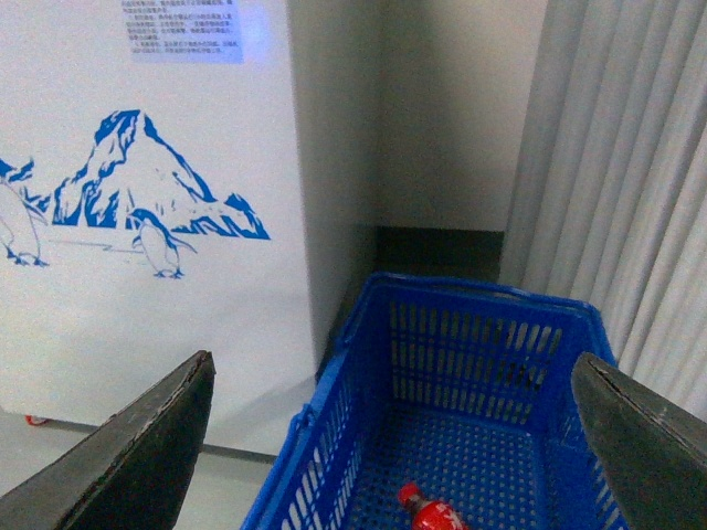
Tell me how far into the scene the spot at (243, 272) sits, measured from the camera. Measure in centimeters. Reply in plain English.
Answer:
In this image, the depth of the spot at (243, 272) is roughly 41.6 cm.
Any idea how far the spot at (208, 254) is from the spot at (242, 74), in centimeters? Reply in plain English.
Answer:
Measured point to point, the spot at (208, 254) and the spot at (242, 74) are 16.6 cm apart.
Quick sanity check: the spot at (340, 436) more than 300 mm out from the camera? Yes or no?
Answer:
Yes.
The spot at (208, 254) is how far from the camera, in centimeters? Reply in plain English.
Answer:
The spot at (208, 254) is at a depth of 41.1 cm.
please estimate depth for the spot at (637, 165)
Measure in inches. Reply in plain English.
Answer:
In camera coordinates, the spot at (637, 165) has a depth of 19.1 in.
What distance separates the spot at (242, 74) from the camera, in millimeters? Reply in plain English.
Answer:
The estimated depth of the spot at (242, 74) from the camera is 324 mm.
